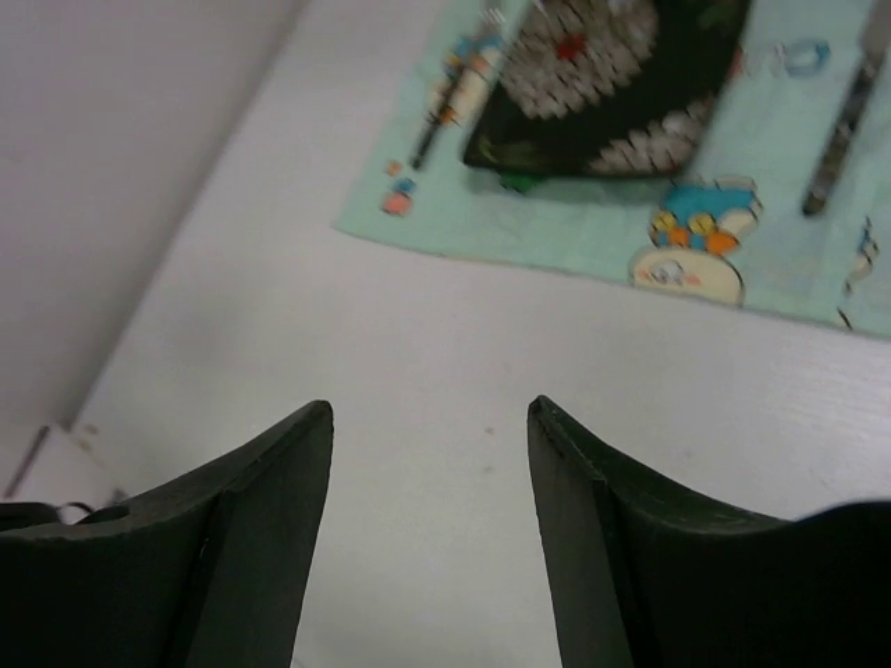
the patterned plate @ (597, 70) side-to-side offset from the gripper axis = 0.129 m right
the knife @ (838, 131) lateral offset from the gripper axis = 0.246 m right
forward distance from the fingertips along the approach axis to the patterned plate @ (597, 70) = 0.371 m
end effector to the knife @ (838, 131) axial = 0.230 m
